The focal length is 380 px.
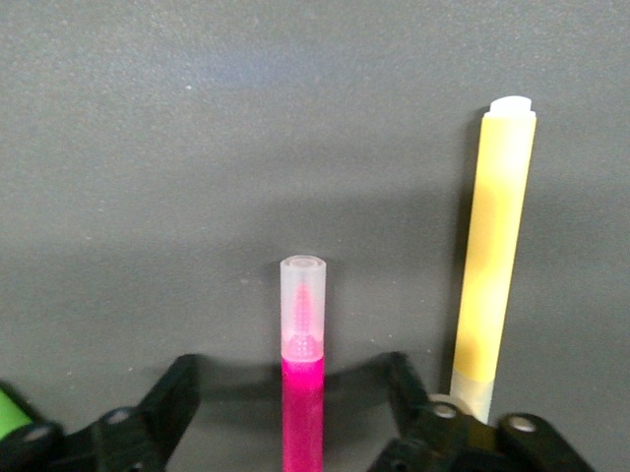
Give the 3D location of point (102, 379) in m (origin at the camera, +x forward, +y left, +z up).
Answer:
(0.151, 0.086, -0.055)

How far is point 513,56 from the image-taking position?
0.398 feet

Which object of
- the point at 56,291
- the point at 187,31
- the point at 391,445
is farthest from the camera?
the point at 56,291

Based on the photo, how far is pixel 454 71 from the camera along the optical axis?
0.401ft

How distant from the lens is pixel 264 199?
0.435ft

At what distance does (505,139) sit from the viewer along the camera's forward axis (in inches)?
4.62

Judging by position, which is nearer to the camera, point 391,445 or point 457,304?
point 391,445

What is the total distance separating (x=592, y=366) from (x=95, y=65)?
0.696 ft

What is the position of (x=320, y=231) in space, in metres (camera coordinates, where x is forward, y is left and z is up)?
(0.136, -0.001, 0.003)

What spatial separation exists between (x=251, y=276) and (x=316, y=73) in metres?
0.073

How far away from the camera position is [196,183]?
0.131 metres

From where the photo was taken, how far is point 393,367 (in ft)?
0.469

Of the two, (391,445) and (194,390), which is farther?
(194,390)

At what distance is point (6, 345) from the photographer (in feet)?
0.480

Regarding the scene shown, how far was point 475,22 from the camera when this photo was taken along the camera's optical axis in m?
0.119

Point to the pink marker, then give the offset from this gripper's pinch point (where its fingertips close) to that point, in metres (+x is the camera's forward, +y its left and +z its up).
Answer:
(301, 378), offset (-0.028, -0.004, 0.013)

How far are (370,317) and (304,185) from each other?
0.056m

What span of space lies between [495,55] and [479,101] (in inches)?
0.57
